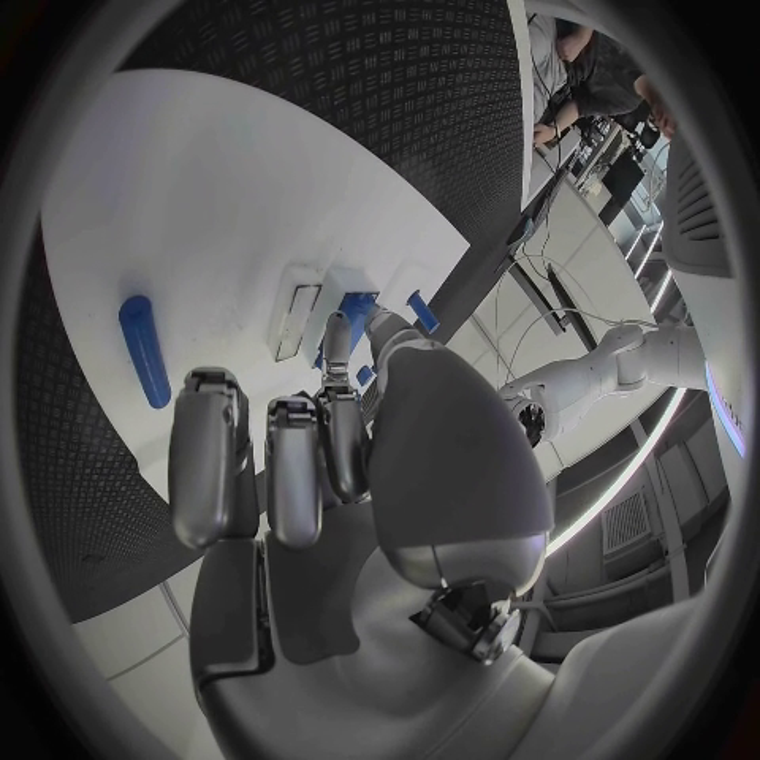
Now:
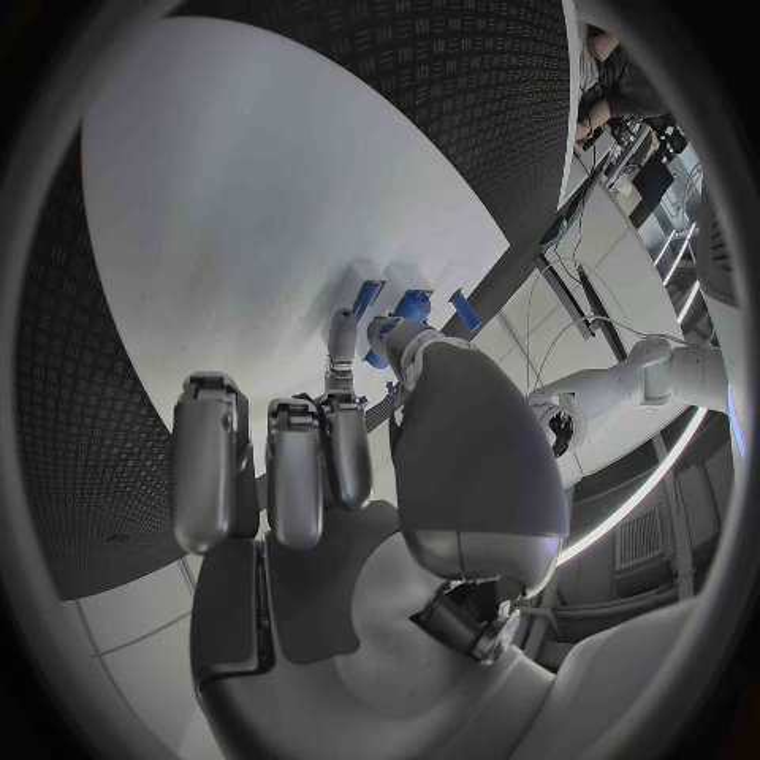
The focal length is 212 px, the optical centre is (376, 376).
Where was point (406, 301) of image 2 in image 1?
[347, 303]
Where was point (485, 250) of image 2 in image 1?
[443, 253]
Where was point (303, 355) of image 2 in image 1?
[256, 364]
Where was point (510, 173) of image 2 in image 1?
[461, 174]
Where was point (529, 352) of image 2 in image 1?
[499, 347]
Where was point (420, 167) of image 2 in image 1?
[355, 174]
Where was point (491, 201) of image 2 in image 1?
[443, 203]
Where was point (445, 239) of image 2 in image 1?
[394, 243]
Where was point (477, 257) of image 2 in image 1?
[434, 259]
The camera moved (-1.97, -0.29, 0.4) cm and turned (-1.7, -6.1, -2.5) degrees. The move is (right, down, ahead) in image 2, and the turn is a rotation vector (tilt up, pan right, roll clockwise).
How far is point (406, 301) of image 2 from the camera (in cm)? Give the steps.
In image 1: (347, 303)
Lens distortion: too large to triangulate
Estimated depth ≈ 13.9 cm
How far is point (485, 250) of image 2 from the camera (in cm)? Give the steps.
In image 1: (443, 253)
Lens distortion: too large to triangulate
Estimated depth ≈ 21.6 cm
